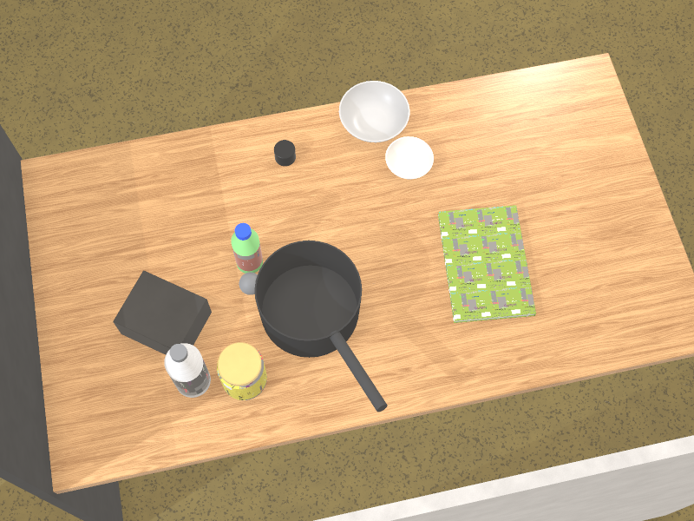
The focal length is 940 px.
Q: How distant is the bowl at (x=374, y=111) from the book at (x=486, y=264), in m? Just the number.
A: 0.42
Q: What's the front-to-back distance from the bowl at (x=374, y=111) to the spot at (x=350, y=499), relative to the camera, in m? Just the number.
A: 0.31
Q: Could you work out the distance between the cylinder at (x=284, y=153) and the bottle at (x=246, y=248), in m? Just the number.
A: 0.27
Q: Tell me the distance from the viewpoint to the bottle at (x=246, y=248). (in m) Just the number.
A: 1.77
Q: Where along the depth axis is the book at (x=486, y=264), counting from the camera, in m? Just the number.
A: 1.88
